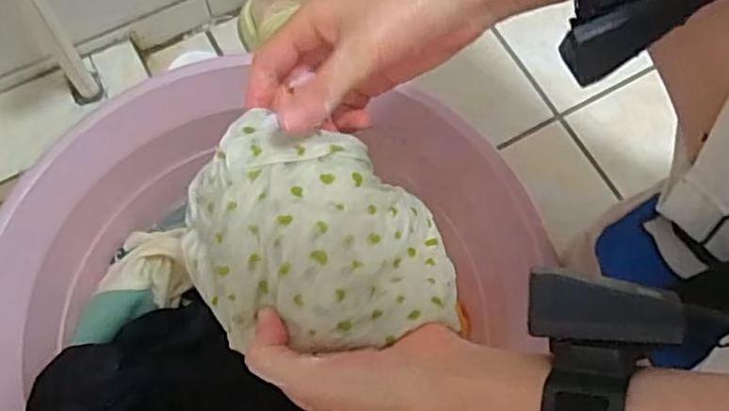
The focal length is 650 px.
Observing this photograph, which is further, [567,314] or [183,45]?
[183,45]

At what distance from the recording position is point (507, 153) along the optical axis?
2.432 ft

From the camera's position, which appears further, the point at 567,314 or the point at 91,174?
the point at 91,174

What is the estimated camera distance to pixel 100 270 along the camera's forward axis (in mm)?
631

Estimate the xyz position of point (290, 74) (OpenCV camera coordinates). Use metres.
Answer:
(-0.043, -0.076, 0.381)

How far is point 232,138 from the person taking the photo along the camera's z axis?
0.354 m

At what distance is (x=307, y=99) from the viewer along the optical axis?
33.0cm

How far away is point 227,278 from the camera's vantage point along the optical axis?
0.342 meters

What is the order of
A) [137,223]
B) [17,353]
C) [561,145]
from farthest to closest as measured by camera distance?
[561,145]
[137,223]
[17,353]

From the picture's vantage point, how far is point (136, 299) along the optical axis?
0.563 metres

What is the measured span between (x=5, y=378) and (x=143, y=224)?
20.5 cm

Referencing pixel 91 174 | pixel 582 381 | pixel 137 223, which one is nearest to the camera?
pixel 582 381

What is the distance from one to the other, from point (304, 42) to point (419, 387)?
191mm

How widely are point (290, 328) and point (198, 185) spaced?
103 mm

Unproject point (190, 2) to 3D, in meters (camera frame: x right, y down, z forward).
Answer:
(-0.201, -0.234, 0.756)

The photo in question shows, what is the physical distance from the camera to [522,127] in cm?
75.8

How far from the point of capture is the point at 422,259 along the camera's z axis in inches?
15.28

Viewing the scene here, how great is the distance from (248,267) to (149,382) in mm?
199

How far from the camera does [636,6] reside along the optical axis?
341 millimetres

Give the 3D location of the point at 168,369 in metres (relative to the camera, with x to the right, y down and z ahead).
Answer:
(-0.148, 0.124, 0.493)

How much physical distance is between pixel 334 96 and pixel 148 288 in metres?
0.321

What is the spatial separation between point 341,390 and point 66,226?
0.348 metres

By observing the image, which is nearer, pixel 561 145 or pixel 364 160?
pixel 364 160
